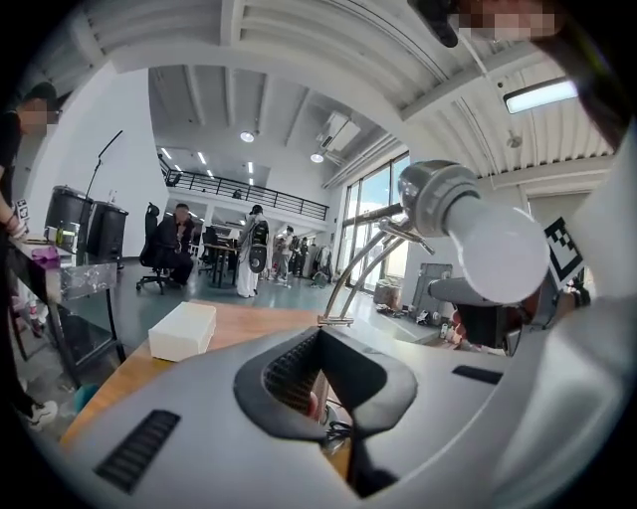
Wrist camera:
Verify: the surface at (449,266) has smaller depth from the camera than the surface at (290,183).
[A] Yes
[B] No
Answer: A
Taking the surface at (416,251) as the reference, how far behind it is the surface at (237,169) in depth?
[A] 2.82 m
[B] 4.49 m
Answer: A
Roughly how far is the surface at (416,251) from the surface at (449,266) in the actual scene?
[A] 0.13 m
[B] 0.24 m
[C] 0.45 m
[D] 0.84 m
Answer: D
